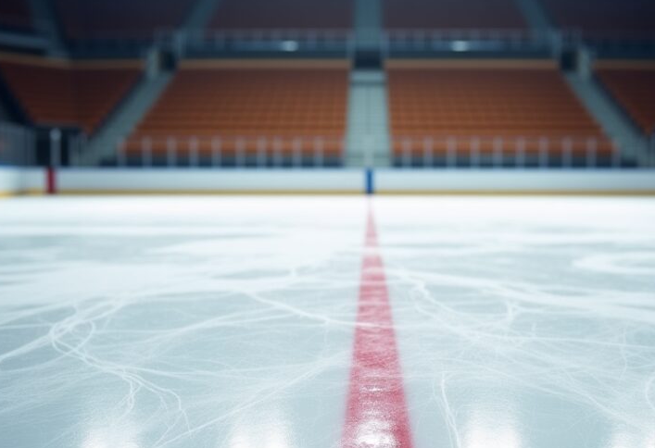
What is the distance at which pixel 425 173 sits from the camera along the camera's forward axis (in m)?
14.6

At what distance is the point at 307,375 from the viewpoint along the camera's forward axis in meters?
1.51

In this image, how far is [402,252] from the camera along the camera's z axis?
3.96 m

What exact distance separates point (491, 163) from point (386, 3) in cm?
882

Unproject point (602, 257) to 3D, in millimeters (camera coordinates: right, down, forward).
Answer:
(1539, 189, 3583)

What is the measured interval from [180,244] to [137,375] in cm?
287

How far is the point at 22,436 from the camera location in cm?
119

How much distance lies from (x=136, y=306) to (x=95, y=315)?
0.15 metres

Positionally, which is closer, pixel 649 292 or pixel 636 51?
pixel 649 292

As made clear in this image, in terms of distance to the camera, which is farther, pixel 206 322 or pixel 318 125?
pixel 318 125

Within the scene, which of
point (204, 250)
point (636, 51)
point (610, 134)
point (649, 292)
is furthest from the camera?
point (636, 51)

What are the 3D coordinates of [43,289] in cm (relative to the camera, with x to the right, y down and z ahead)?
(-112, 26, 271)

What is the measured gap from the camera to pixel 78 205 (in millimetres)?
10282

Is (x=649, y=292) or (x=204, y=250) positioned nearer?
(x=649, y=292)

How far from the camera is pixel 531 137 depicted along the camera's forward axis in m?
15.1

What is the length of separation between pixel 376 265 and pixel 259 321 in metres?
1.40

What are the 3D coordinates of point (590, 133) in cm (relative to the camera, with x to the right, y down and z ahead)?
(650, -223, 1586)

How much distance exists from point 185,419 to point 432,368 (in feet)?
1.95

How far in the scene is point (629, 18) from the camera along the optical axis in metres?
19.8

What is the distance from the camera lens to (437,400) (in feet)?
4.36

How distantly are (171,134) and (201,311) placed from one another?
47.8 feet

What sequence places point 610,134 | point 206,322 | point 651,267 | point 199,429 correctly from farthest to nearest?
point 610,134 → point 651,267 → point 206,322 → point 199,429

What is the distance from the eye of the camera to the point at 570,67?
19228 mm
